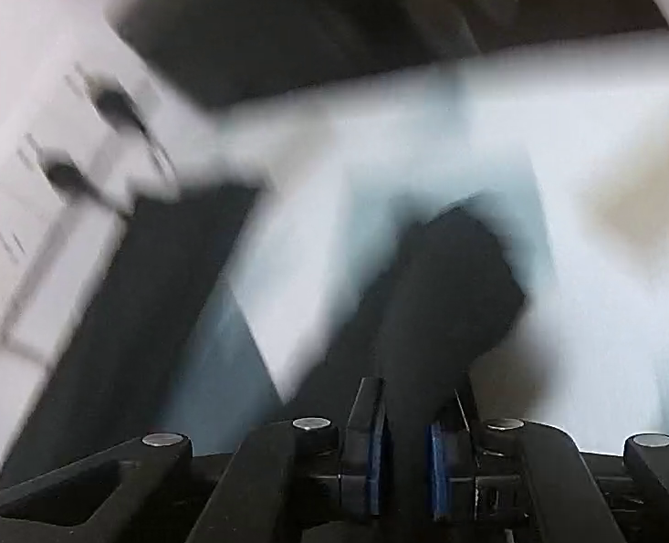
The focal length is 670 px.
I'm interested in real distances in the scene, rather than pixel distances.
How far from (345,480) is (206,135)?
574 mm

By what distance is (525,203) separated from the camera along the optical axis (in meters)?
0.258

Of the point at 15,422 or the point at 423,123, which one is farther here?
the point at 15,422

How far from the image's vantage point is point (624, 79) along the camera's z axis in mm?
250

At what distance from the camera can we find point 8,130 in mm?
576

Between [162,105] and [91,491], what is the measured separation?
0.612 meters

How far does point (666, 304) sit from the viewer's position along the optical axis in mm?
188

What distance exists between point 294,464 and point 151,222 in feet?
1.595

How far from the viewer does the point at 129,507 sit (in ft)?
0.242

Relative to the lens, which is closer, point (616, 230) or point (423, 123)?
point (616, 230)

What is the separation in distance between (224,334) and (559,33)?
37.3 centimetres

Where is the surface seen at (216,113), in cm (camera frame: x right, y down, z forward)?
(-11.7, -15.3, 65.2)

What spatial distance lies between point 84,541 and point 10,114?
1.983ft

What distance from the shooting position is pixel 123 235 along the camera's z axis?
594 millimetres

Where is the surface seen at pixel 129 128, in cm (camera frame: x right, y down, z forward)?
(-20.2, -13.6, 63.3)

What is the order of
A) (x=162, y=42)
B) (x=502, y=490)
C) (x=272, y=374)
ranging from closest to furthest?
(x=502, y=490)
(x=272, y=374)
(x=162, y=42)

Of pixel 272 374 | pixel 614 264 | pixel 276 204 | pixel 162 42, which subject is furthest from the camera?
pixel 162 42

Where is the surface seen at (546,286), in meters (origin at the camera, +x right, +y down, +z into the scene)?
(0.073, 0.005, 0.228)

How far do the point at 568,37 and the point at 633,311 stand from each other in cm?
41.6

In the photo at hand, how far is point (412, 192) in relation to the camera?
0.320 metres

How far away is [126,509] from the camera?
0.240 ft

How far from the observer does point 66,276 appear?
626 mm
